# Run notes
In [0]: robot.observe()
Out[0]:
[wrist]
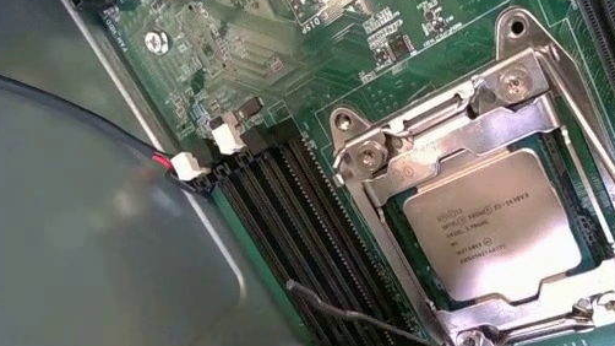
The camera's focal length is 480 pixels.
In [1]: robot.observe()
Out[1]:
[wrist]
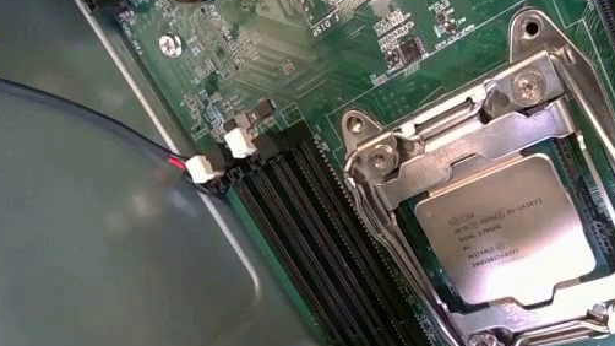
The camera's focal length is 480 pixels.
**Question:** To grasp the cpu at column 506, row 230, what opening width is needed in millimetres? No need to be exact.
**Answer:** 43 mm

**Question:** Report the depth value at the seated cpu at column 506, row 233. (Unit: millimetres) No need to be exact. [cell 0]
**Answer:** Looks like 141 mm.

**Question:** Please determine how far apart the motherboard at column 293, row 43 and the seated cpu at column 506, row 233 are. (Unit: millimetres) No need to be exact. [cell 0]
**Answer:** Roughly 86 mm in a straight line.

